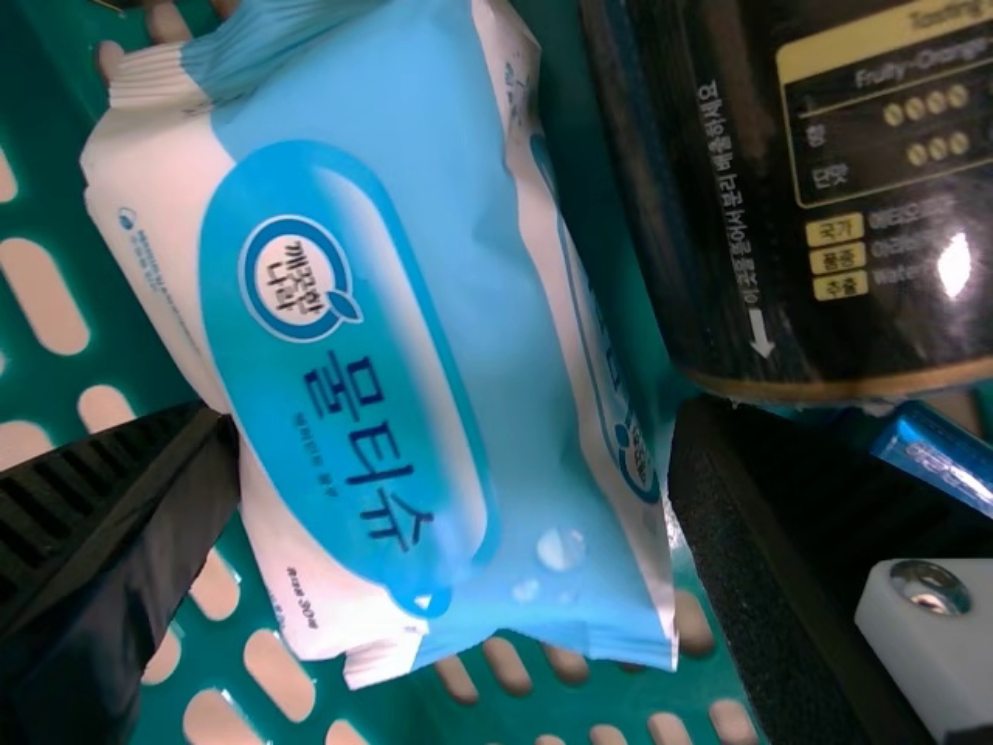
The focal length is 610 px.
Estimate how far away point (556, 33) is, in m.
0.115
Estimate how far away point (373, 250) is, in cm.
9.0
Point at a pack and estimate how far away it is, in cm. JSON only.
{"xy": [419, 311], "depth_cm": 9.3}
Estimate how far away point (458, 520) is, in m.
0.103
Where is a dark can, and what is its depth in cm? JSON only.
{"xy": [807, 202], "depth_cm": 6.8}
